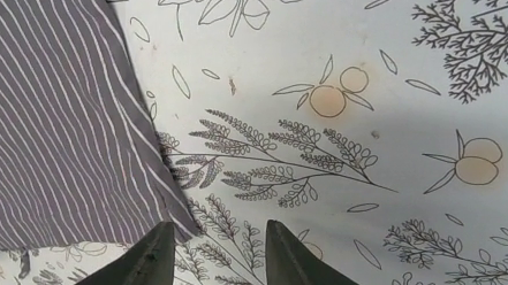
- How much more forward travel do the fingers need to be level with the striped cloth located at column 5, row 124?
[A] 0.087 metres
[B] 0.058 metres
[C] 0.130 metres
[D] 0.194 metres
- A
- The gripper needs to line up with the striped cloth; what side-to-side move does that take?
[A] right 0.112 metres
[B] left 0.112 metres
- B
